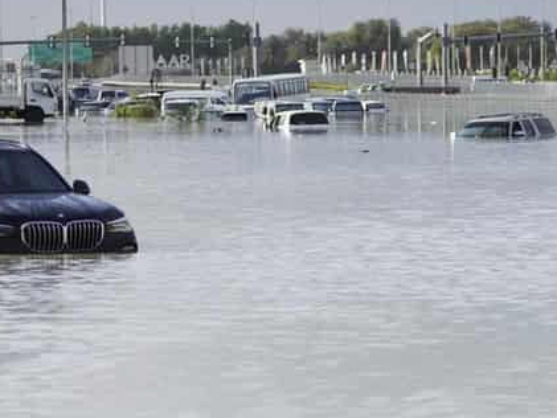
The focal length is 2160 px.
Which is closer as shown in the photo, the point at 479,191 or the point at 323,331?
the point at 323,331

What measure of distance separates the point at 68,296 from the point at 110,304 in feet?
2.56

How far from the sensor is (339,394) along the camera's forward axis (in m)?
13.2

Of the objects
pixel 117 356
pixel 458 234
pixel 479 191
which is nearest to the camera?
pixel 117 356

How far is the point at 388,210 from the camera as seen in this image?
3423 centimetres

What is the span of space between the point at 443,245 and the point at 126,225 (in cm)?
448

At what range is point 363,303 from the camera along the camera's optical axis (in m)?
19.2

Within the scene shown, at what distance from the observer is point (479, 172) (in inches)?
1945

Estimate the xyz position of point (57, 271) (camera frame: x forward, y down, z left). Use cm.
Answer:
(2233, 65, 228)

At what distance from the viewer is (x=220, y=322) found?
1776cm

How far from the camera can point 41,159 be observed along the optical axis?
81.1ft

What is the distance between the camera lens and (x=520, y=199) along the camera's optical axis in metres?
37.5

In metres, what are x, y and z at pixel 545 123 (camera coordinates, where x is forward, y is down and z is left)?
(79.06, -3.13, -9.81)

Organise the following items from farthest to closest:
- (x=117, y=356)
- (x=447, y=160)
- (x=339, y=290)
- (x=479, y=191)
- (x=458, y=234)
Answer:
(x=447, y=160) → (x=479, y=191) → (x=458, y=234) → (x=339, y=290) → (x=117, y=356)

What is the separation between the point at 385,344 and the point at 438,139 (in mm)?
62848

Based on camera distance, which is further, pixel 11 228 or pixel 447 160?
pixel 447 160

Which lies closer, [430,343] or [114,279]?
[430,343]

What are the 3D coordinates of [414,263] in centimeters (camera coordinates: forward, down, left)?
(2370, 60, -150)

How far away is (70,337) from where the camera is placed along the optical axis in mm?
16478

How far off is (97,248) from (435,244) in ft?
16.6

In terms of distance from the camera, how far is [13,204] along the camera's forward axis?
23.3 m

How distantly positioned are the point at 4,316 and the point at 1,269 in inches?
181

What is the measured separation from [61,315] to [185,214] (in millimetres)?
15441
